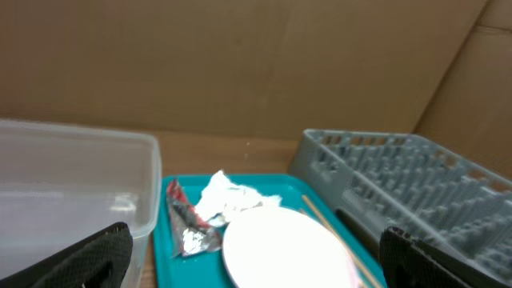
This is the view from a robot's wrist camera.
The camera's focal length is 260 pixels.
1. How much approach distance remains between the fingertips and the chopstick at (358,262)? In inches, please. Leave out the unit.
8.0
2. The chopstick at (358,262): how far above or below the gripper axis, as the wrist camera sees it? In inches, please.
down: 10.3
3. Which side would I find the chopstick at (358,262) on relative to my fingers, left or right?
right
